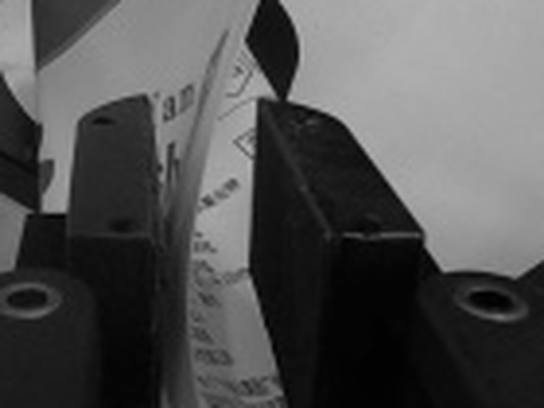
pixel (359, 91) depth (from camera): 31.9 cm
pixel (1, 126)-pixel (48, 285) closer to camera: pixel (48, 285)
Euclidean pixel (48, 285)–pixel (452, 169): 26.9 cm
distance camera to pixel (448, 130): 33.5 cm
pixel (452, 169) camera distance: 32.7 cm
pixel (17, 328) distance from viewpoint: 6.7 cm
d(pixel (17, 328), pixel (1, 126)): 9.2 cm
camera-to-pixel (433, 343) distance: 7.4 cm
